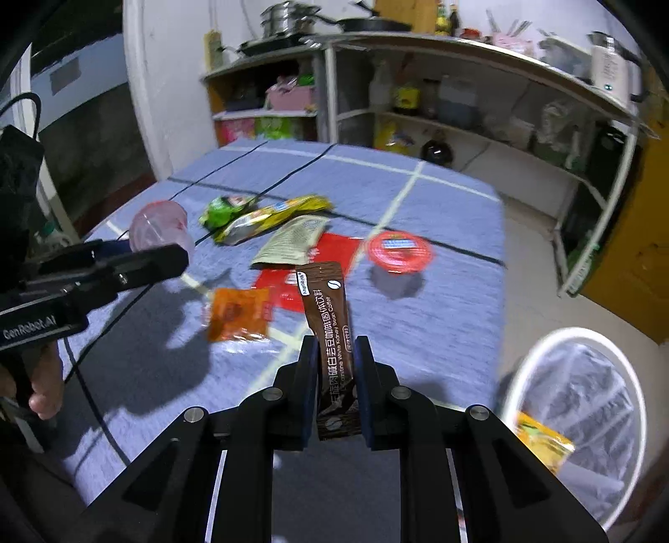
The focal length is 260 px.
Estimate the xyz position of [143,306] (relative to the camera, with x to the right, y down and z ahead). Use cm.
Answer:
(-18.3, 2.4, 19.7)

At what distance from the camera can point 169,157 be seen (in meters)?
0.99

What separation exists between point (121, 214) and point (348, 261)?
0.42 meters

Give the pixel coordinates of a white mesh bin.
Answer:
(586, 401)

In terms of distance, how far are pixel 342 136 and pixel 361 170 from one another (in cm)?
69.3

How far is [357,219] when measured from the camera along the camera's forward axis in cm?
27.1

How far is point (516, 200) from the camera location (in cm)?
96.8

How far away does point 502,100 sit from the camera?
2.304 feet

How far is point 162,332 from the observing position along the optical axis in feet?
0.58

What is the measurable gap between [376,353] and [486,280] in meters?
0.13

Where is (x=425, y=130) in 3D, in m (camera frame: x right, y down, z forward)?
(0.403, -0.660, 0.942)

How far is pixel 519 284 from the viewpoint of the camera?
2.444 feet

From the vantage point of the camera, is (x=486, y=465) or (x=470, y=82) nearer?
(x=486, y=465)

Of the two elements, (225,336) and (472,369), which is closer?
(472,369)

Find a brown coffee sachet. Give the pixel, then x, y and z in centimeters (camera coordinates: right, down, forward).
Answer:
[328,318], at (-0.2, 1.9, 13.0)

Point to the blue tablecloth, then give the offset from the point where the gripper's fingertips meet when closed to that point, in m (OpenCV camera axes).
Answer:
[439,318], offset (0.079, -0.008, 0.053)

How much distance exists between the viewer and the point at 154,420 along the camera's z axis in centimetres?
12.7

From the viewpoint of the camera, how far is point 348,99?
2.730ft

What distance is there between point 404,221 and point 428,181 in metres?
0.12

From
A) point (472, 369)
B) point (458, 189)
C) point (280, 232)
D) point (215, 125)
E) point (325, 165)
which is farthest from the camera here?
point (215, 125)

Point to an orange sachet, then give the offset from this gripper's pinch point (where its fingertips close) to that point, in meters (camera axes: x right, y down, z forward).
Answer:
[236, 313], offset (-0.075, -0.011, 0.058)
